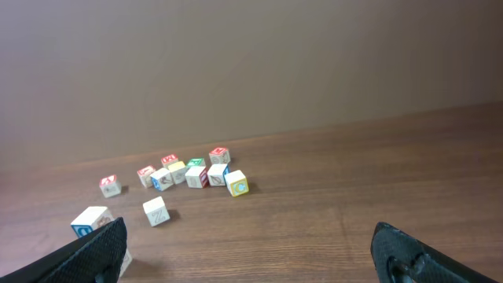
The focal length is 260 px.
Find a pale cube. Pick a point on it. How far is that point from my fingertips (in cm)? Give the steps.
Where the fingertips would meet: at (248, 234), depth ≈ 9.5 cm
Pale cube: at (111, 187), depth ≈ 50.2 cm
Ahead = object depth - fingertip depth = 50.2 - 9.5 = 40.7 cm
Right of the fingertips ≈ -27.3 cm
Down from the fingertips ≈ 5.8 cm
Distance = √(ahead² + right² + down²) = √(40.7² + (-27.3)² + 5.8²) = 49.3 cm
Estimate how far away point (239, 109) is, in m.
0.62
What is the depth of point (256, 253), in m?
0.32
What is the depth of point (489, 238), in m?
0.28
